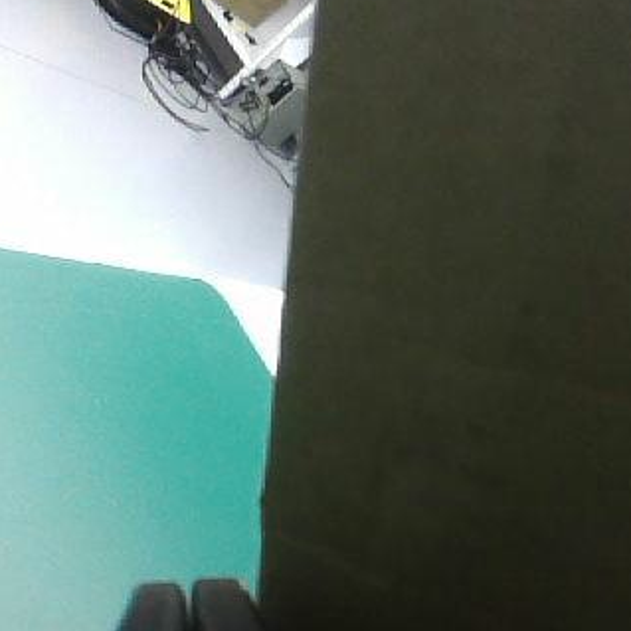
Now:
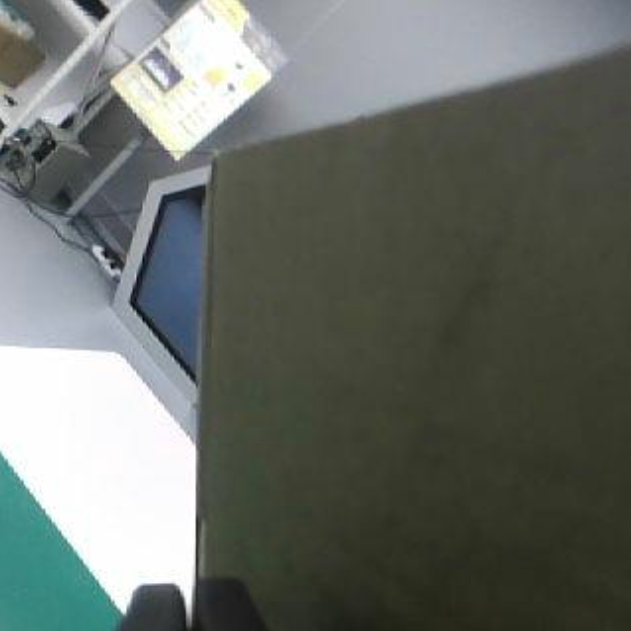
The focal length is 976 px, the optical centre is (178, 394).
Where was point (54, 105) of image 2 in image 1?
[294, 46]
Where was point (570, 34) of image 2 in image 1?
out of view
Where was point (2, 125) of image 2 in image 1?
[241, 64]
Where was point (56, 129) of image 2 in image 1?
[294, 70]
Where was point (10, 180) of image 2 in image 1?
[243, 122]
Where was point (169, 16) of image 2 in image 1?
out of view
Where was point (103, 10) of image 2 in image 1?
out of view
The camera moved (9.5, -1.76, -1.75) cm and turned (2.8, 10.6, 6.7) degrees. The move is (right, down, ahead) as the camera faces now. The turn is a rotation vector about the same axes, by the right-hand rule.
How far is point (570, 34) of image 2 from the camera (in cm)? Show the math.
Match in image 1: out of view, so can't triangulate
Depth by eye ≈ 398.5 cm
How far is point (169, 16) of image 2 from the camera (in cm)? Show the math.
Match in image 1: out of view, so can't triangulate
Depth by eye ≈ 443.9 cm
